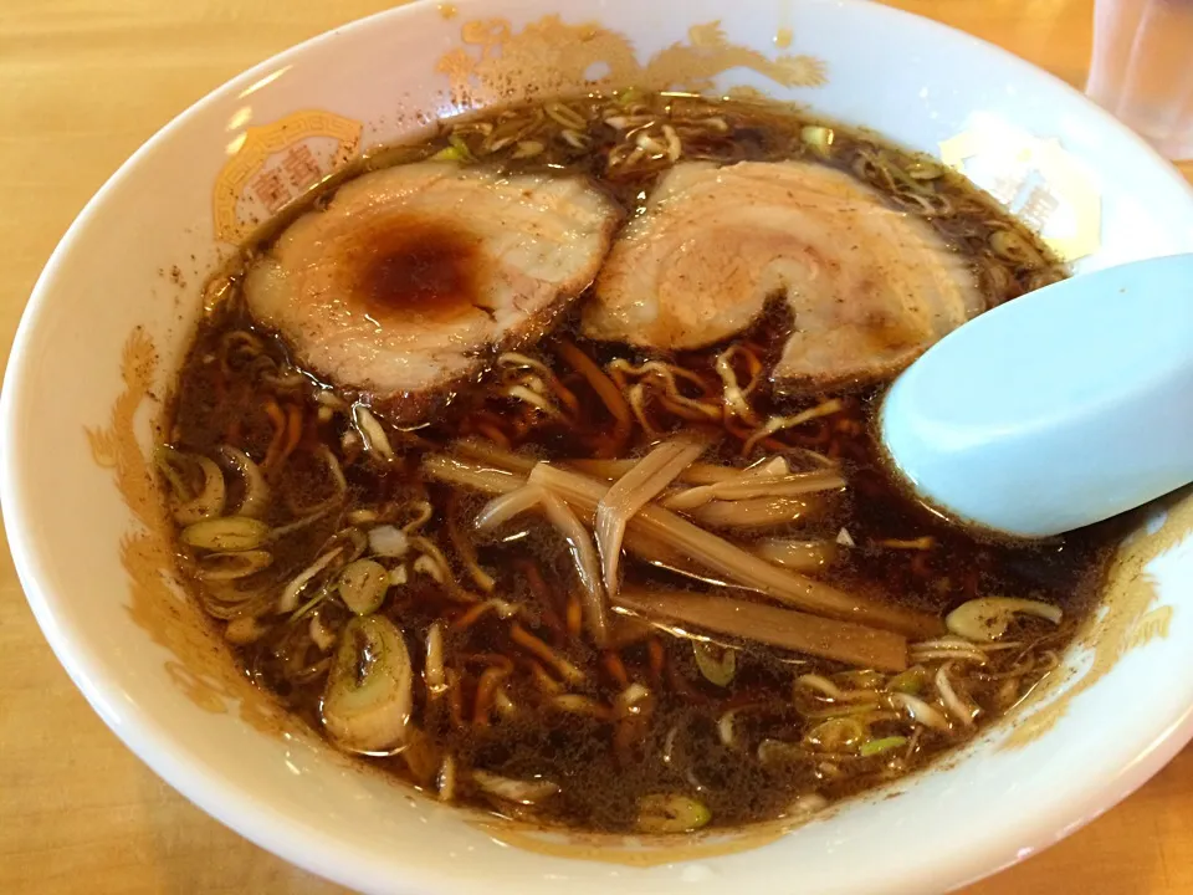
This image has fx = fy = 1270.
1. Which one is more in the foreground, the chashu pork slice at <787, 255> or the sliced green onion at <369, 688>?
A. the chashu pork slice
B. the sliced green onion
B.
2. For this image, determine the depth of the point at <707, 506>.
A. 12.1 cm
B. 22.7 cm
B.
3. Need to know if the point at <705, 170> is further from the camera than the point at <1039, 349>.
A. No
B. Yes
B.
4. what depth is the point at <610, 65> at
A. 29.4 cm
B. 15.0 cm
A.
